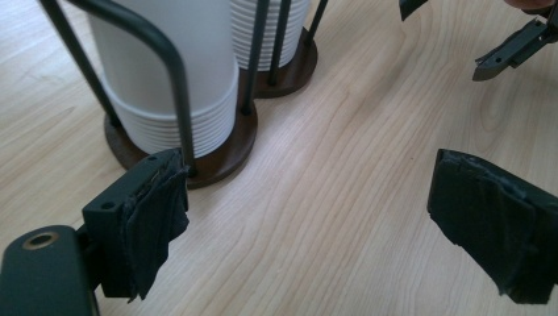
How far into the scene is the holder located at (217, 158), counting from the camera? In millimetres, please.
~198 mm
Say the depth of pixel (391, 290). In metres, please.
~0.188 m
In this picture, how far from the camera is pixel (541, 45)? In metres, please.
~0.178 m
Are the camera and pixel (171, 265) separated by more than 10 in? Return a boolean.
false
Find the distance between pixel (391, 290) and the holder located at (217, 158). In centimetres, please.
~14.6 cm
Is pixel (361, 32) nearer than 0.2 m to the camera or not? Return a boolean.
false
